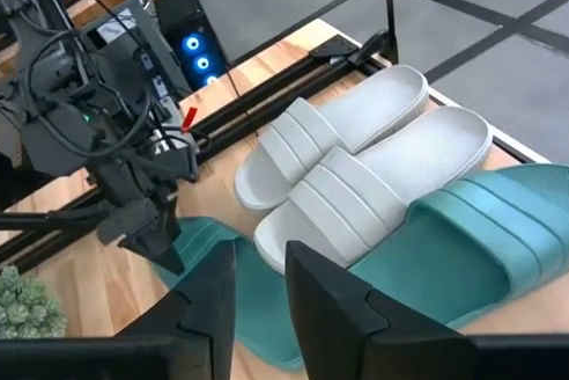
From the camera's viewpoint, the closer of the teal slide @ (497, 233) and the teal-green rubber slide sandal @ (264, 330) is the teal slide.
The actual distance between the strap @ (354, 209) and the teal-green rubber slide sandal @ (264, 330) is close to sixteen centimetres.
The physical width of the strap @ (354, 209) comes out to ten centimetres.
